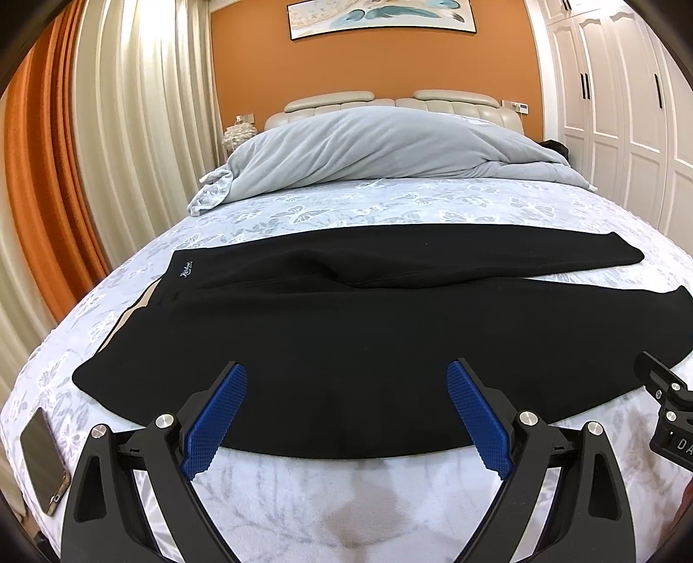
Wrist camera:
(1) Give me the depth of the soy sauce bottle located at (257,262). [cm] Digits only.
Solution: No soy sauce bottle visible
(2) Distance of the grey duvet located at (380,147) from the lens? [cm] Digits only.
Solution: 77.1
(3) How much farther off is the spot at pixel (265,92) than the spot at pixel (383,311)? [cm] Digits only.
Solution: 136.3
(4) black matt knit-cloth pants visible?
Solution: Yes
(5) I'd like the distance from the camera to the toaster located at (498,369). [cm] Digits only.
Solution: Not visible
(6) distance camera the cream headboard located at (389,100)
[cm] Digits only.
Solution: 146.9
